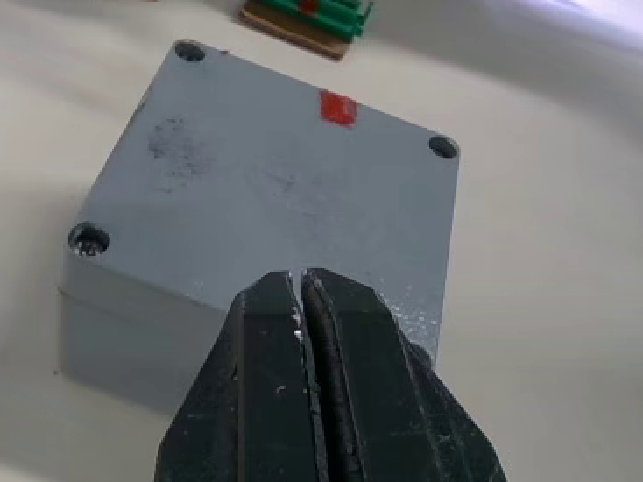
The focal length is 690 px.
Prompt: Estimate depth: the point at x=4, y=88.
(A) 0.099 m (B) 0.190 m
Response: B

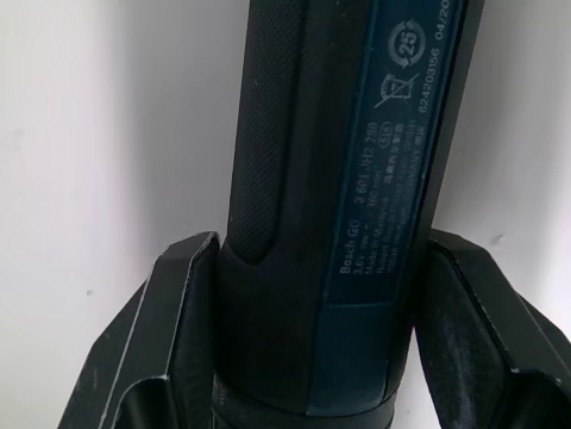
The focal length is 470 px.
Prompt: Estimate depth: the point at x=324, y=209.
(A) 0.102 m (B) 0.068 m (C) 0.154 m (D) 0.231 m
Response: B

